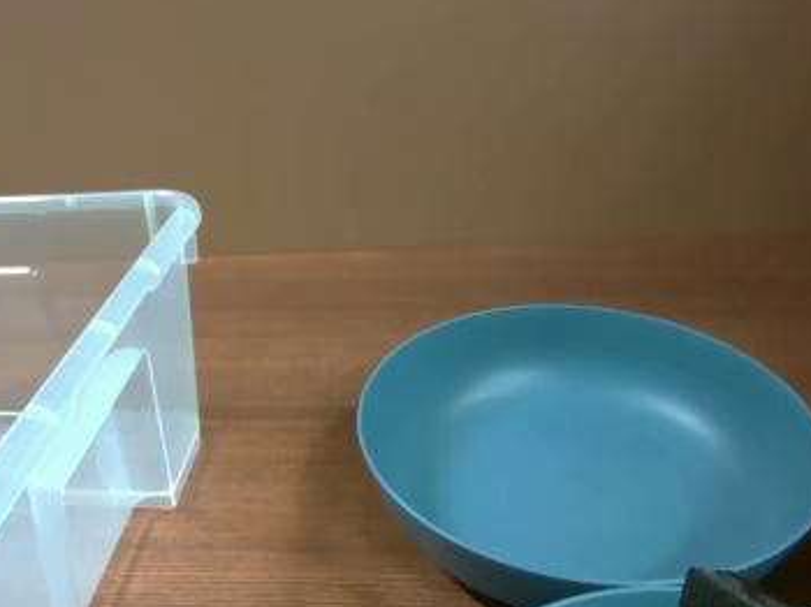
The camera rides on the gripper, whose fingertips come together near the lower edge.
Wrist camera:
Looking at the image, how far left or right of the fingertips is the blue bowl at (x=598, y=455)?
Right by 5.2in.

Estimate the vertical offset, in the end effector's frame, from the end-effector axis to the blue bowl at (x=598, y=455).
Down by 5.8in.

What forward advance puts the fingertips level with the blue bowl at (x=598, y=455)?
Around 9.8in.

